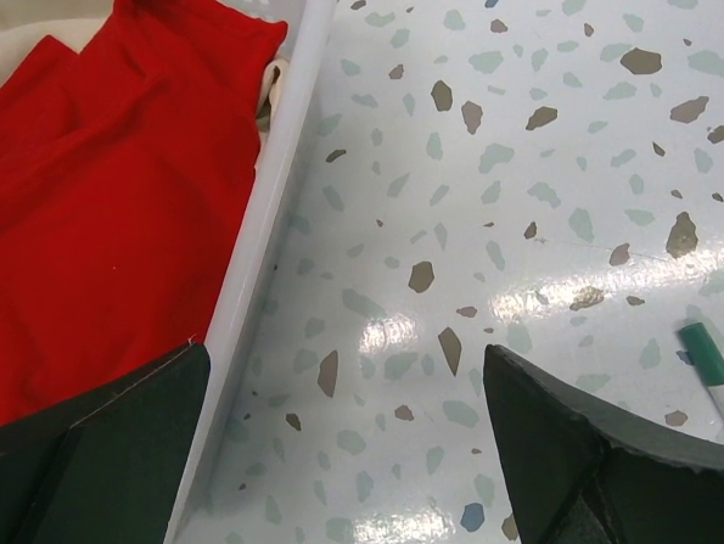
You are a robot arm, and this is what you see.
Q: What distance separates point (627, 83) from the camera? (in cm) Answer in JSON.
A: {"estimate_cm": 26.6}
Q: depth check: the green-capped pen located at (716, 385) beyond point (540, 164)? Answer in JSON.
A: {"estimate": false}
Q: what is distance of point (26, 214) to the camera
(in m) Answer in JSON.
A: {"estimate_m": 0.178}
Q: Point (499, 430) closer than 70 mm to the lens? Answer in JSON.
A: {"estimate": false}
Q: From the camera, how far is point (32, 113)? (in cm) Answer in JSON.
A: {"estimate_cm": 22.2}
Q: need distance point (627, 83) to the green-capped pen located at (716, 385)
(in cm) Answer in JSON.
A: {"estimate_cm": 16.9}
